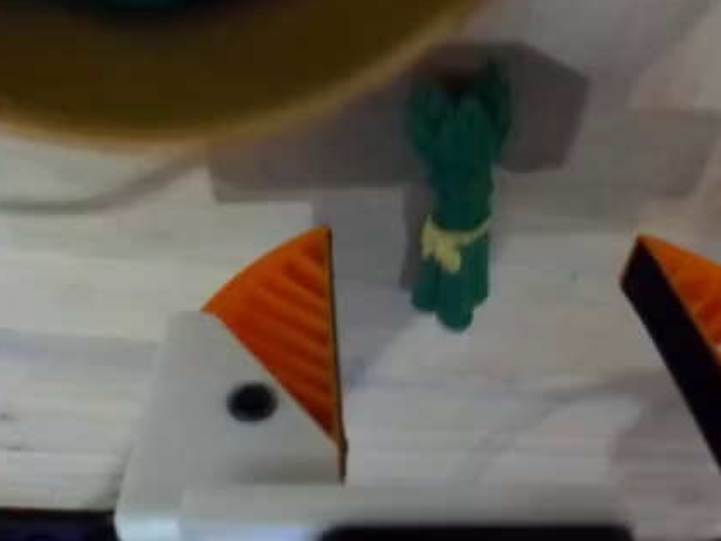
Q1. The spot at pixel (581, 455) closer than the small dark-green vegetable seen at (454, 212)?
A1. no

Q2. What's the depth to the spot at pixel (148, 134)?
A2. 4.1 in

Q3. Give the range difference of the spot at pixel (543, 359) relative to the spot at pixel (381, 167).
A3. 2.4 in

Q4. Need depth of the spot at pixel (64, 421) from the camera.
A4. 11.4 in

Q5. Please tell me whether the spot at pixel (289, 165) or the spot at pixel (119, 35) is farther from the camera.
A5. the spot at pixel (289, 165)

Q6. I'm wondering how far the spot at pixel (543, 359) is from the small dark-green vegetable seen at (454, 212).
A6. 4.2 in

